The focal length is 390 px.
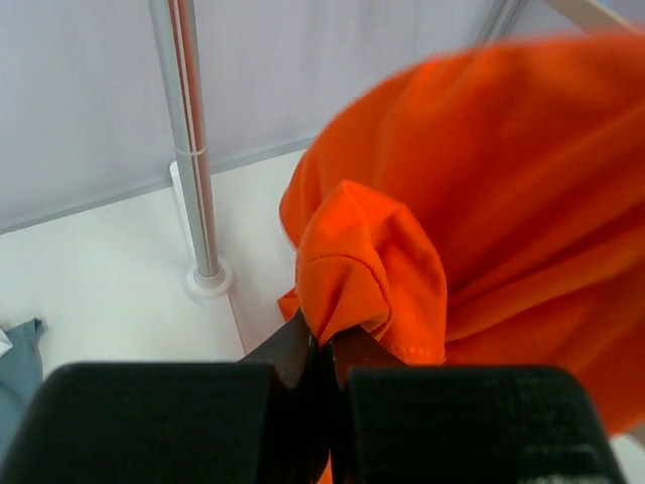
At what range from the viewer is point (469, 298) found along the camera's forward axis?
146mm

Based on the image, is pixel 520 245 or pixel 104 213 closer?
pixel 520 245

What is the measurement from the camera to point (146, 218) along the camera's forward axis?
0.53m

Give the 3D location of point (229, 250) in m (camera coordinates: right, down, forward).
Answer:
(-0.124, 0.011, 0.519)

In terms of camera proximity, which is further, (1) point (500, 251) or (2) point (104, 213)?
(2) point (104, 213)

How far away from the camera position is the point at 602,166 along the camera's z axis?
11.2 centimetres

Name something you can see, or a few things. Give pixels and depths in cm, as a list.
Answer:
- orange t-shirt (484,202): 13.5 cm

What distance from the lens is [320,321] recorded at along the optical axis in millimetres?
96

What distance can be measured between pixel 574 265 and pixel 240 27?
42.0cm

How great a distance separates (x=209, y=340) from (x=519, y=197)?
40.4 centimetres

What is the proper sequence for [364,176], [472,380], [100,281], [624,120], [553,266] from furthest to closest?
[100,281] > [364,176] > [553,266] > [624,120] > [472,380]

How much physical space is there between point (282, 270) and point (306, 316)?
1.366 ft

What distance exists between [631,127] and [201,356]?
444mm

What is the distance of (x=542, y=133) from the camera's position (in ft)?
0.39

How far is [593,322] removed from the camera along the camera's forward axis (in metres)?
0.13

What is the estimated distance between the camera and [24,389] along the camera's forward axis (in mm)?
409

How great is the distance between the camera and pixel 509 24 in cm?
58.6

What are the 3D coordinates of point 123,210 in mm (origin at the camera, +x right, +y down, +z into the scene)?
(-272, -44, 533)
